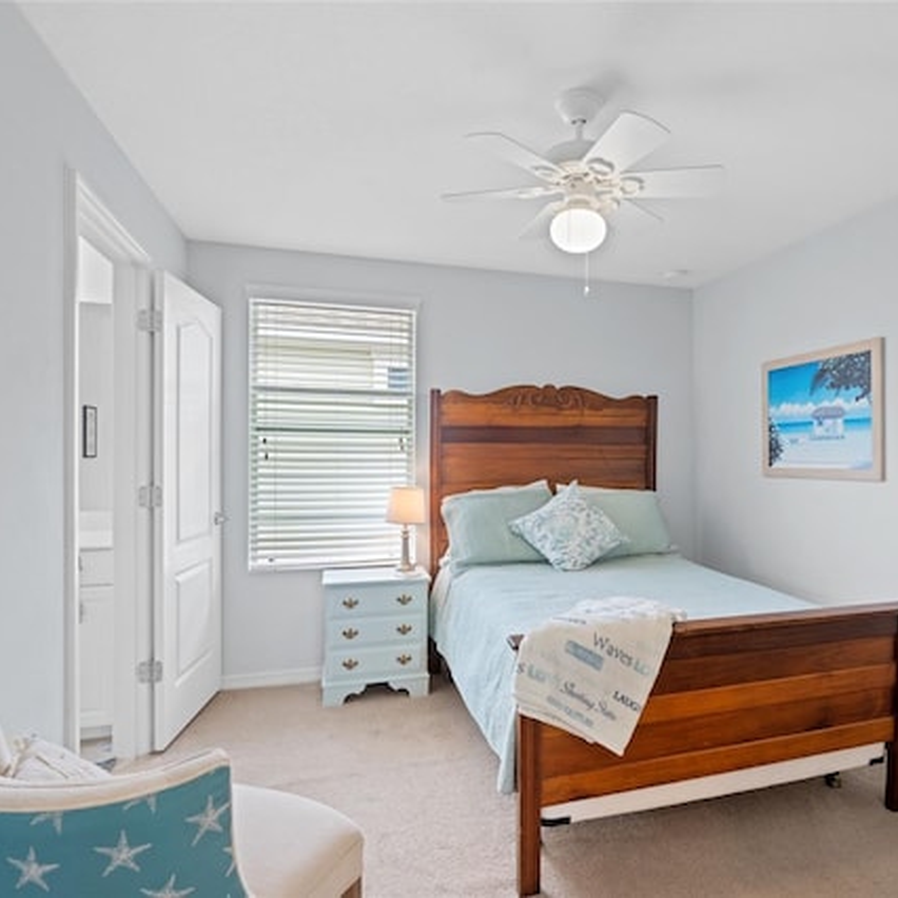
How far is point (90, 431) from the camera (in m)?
3.410
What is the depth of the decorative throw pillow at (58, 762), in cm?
130.3
